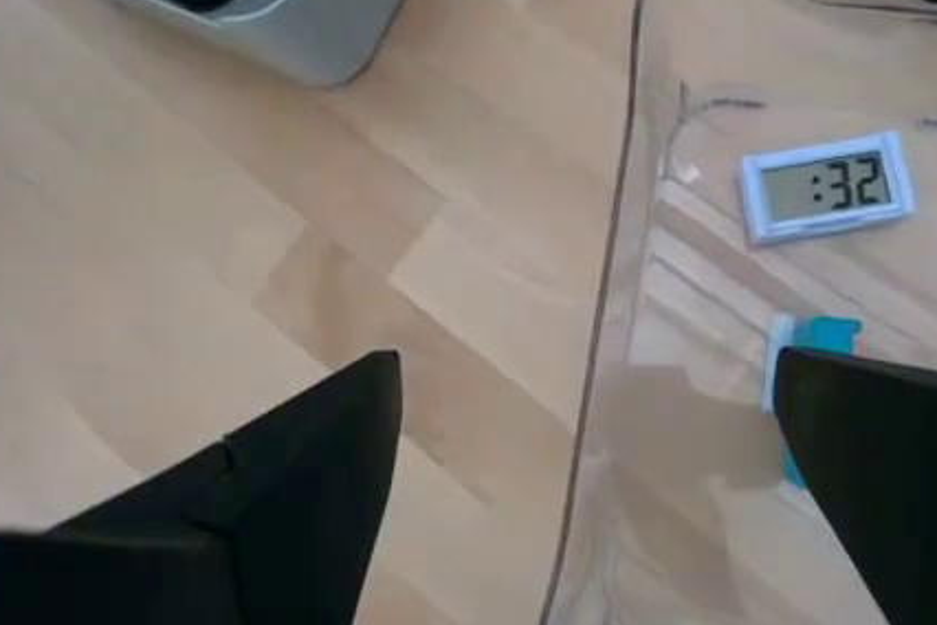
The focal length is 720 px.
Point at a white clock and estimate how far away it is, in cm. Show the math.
Location: (830, 188)
Edges: (741, 203), (908, 174)
Span in the image = sqrt((908 - 741)^2 + (203 - 174)^2) = 169 px
Real span: about 6.7 cm
Depth = focal length * real span / span in the image = 720 * 6.7 / 169 = 28.5 cm
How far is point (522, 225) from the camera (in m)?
0.323
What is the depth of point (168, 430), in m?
0.330
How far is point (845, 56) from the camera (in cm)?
31.4
